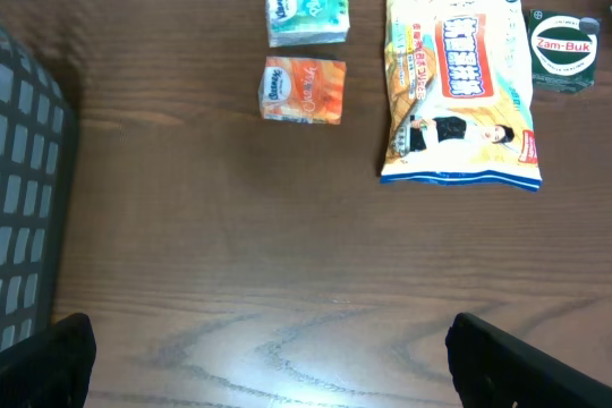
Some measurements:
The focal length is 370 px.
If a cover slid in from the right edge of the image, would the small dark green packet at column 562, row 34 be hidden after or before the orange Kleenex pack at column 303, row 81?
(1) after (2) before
(2)
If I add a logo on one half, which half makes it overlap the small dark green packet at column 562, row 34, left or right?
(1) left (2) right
(2)
